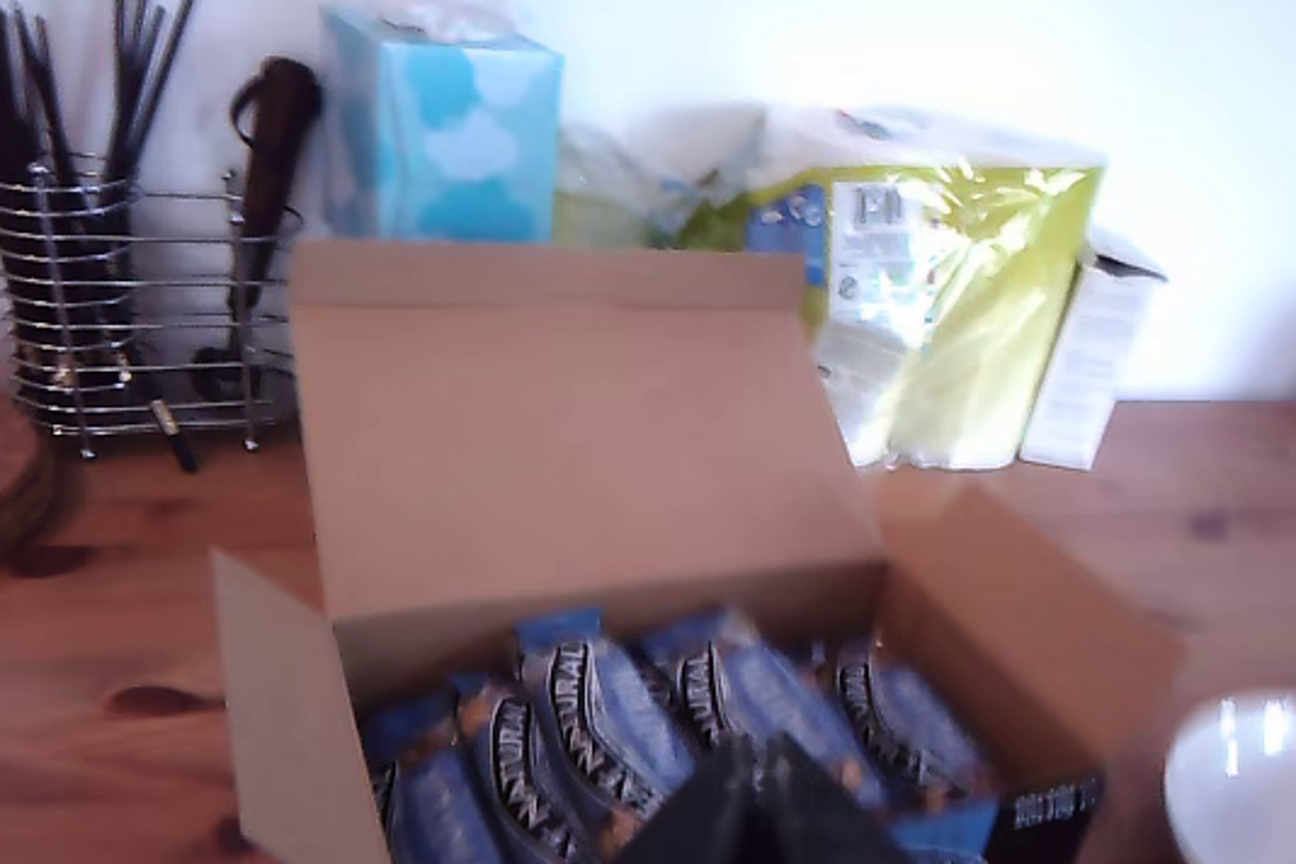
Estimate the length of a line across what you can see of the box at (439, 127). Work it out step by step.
Real size ≈ 13.0 cm
Edges: (326, 122), (556, 133)
Size in pixels = √((556 - 326)² + (133 - 122)²) = 230 px
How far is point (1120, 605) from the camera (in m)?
0.399
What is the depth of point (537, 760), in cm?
35.8
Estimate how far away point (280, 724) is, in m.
0.291
